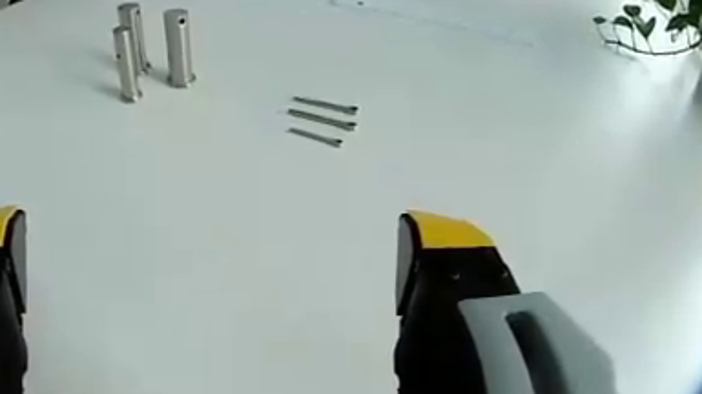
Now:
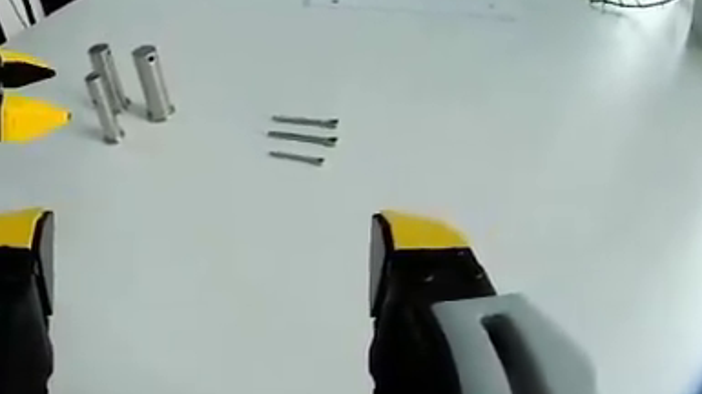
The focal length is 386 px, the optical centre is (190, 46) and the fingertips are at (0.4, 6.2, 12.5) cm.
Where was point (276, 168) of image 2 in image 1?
[294, 144]
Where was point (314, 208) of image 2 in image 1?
[330, 185]
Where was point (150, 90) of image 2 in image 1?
[175, 54]
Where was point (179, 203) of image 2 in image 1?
[194, 166]
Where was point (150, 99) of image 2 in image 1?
[173, 64]
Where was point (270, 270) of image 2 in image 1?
[284, 241]
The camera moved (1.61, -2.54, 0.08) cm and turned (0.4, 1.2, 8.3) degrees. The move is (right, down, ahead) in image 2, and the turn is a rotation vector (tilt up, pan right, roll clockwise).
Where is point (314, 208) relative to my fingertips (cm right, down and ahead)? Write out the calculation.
In image 1: (330, 185)
Lens distortion: too large to triangulate
Depth by eye ≈ 21.3 cm
Right of the camera ≈ 7.6 cm
Down from the camera ≈ 10.0 cm
Offset = (right, down, depth) - fingertips = (7.6, 10.0, 21.3) - (0.4, 6.2, 12.5) = (7.2, 3.8, 8.8) cm
Between the fingers? no
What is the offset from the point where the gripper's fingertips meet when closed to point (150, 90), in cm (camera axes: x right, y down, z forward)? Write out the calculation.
In image 1: (175, 54)
Lens distortion: small
With the camera's turn undone = (175, 54) rotated by (-0.4, -1.2, -8.3) degrees = (168, 59)
Disparity in y = 59 - 90 = -31 px
Pixels from centre = 59 - 46 = 13 px
Depth = (focal length · move down - pixels from centre · move ahead) / disparity = (386 · (-2.54) - 13 · 0.08) / (-31) = (-980.44 - 1.04) / (-31) = -981.48 / (-31) = 31.7 cm
Right of the camera = (x - centre x) · depth / focal length = (150 - 190) · 31.7 / 386 = -3.3 cm
Down from the camera = (y - centre y) · depth / focal length = (90 - 46) · 31.7 / 386 = 3.6 cm
Offset = (right, down, depth) - fingertips = (-3.3, 3.6, 31.7) - (0.4, 6.2, 12.5) = (-3.7, -2.6, 19.2) cm
Between the fingers? no
